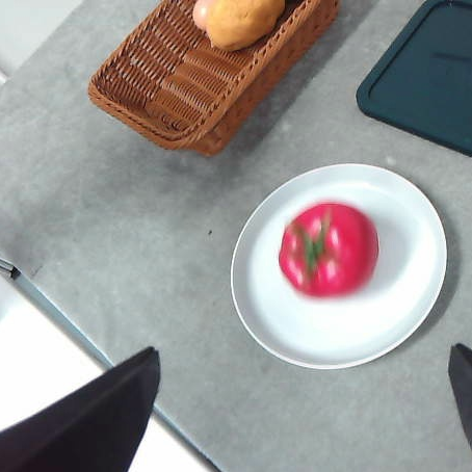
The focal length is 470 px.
> If we cropped this photo down to only its left half, would the tomato at [328, 251] still be in it? Return JSON.
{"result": "no"}
> If the image were mistakenly rotated 180 degrees, which side of centre would the tomato at [328, 251] land on, right or left? Return JSON.
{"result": "left"}
